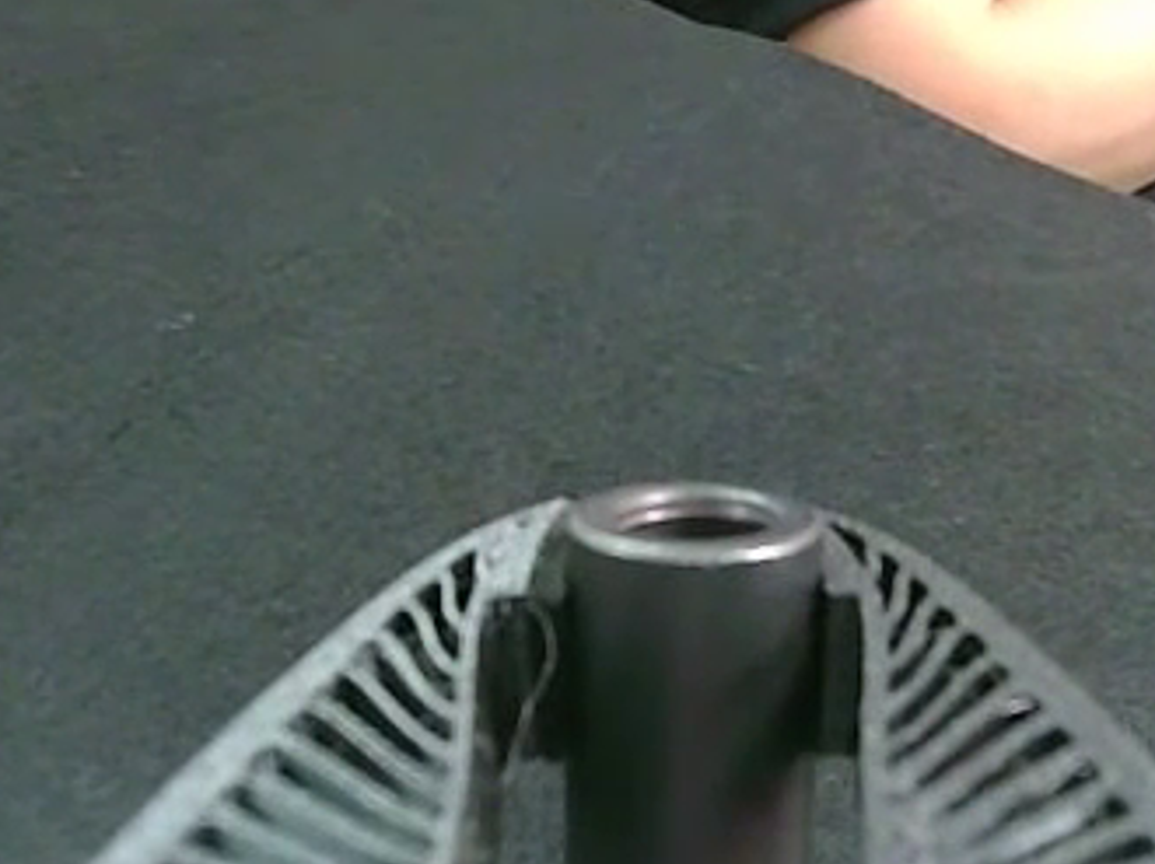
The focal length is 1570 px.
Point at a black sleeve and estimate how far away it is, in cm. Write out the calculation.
Position in the image: (694, 764)
Edge pixels: (552, 748), (815, 756)
Size in the image = √((815 − 552)² + (756 − 748)²) = 263 px
Physical size ≈ 2.1 cm
Depth = focal length × physical size ÷ size in the image = 1570 × 2.1 ÷ 263 = 12.5 cm
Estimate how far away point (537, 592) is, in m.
0.122
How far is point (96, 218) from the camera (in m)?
0.341
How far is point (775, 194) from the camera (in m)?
0.385
